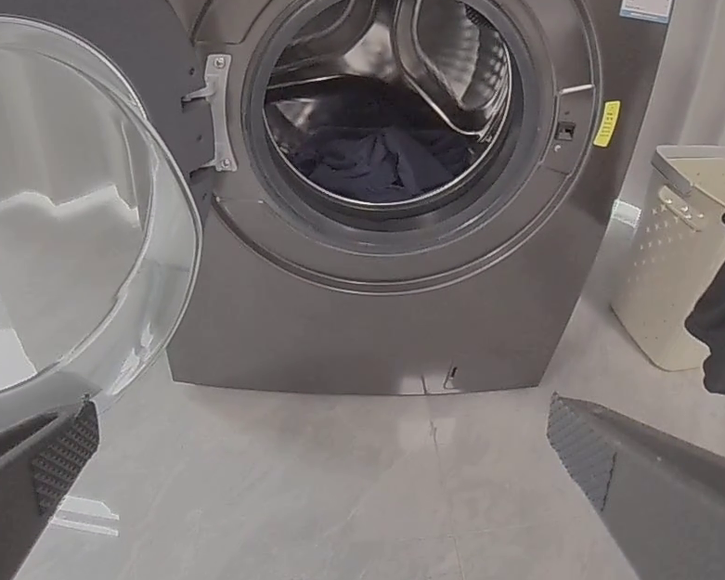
how far away is pixel (284, 85) from the camera in this shot
[A] 729 mm
[B] 1074 mm
[C] 494 mm
[D] 335 mm
A
Camera distance of the washing machine seen at (407, 68)?
[A] 351 mm
[B] 717 mm
[C] 502 mm
B
Of pixel (659, 310) and pixel (503, 470), which has the smaller depth?
[A] pixel (503, 470)
[B] pixel (659, 310)
A
Check which of pixel (565, 497) and pixel (139, 547) is farther from the camera.
[A] pixel (139, 547)
[B] pixel (565, 497)
B
What is the Euclidean distance between pixel (293, 74) and the washing machine seen at (407, 68)?
[A] 57 mm
[B] 103 mm
[C] 187 mm
[D] 32 mm
C
If I'm looking through this camera, how far away is pixel (293, 74)?
[A] 332 mm
[B] 155 mm
[C] 714 mm
[D] 1533 mm
C
Looking at this photo, what's the depth of pixel (558, 506)?
[A] 670 mm
[B] 1247 mm
A
